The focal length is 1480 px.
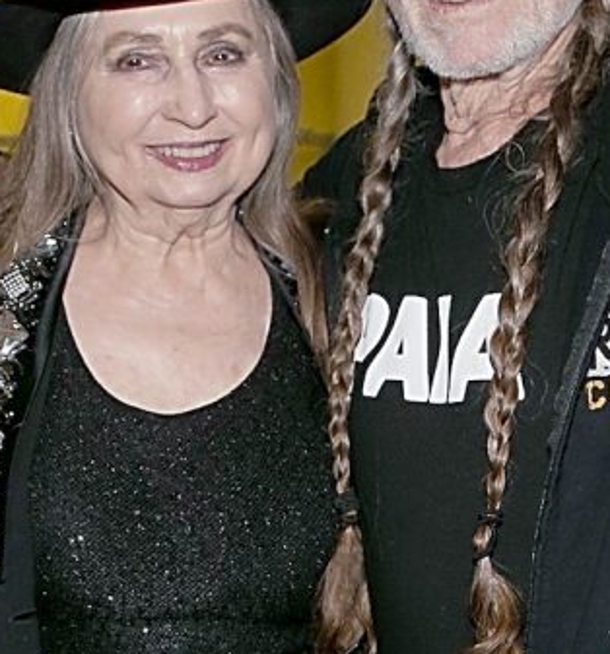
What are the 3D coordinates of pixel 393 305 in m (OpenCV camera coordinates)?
(0.10, -0.02, 1.70)

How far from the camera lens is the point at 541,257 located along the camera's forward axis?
157 centimetres

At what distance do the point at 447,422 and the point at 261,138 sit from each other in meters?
0.45

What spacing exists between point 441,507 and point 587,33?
1.82 ft

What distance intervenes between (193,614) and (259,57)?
2.22 ft

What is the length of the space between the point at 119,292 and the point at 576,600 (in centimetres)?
70

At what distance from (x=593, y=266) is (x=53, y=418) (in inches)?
26.4

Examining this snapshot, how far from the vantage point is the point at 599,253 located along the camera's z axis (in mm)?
1522

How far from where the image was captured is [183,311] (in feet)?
6.14

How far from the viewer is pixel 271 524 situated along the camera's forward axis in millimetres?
1781

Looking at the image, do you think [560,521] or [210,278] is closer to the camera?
[560,521]

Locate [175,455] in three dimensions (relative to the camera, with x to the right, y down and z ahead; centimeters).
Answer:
(-15, 15, 177)

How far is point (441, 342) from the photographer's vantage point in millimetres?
1637

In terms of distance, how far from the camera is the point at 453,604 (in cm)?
163

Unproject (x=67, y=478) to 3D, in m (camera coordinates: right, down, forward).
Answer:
(-0.28, 0.18, 1.76)

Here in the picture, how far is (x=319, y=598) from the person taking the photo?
180cm

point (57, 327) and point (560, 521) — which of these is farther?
point (57, 327)

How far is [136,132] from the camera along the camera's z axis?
1.76 metres

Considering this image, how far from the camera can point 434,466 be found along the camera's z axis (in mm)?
1635

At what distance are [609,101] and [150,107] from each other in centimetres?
54
